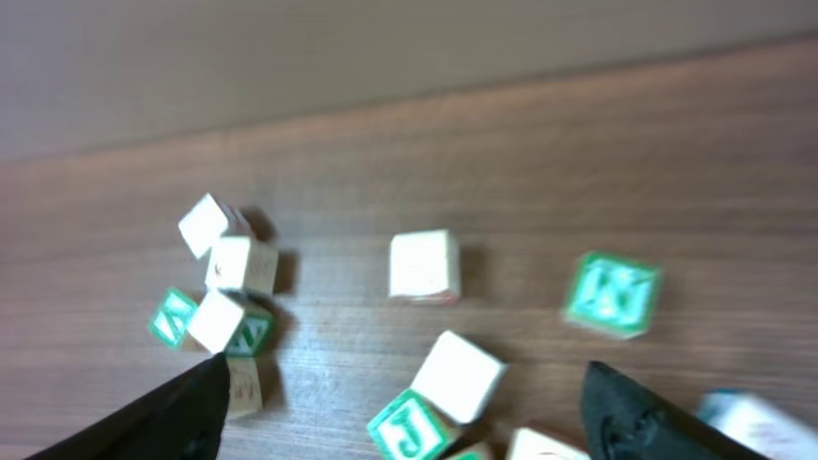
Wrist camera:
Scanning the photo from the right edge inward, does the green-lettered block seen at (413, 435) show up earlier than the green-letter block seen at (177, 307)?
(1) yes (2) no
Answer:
(1)
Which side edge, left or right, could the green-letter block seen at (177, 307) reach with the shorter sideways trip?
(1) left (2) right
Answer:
(1)
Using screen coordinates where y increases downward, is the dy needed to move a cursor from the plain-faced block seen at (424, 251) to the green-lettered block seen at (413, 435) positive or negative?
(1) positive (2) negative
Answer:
(1)
